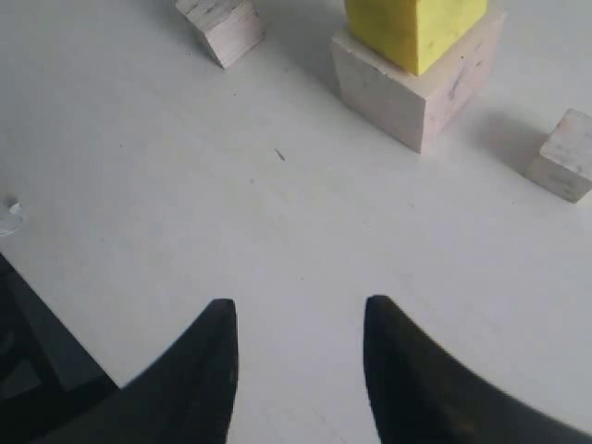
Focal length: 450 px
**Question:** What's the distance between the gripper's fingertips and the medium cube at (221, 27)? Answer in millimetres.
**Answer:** I'd put it at 330 millimetres.

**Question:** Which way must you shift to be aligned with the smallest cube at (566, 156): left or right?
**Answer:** Hmm, right.

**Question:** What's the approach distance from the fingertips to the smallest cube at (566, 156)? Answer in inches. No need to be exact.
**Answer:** Roughly 7 inches.

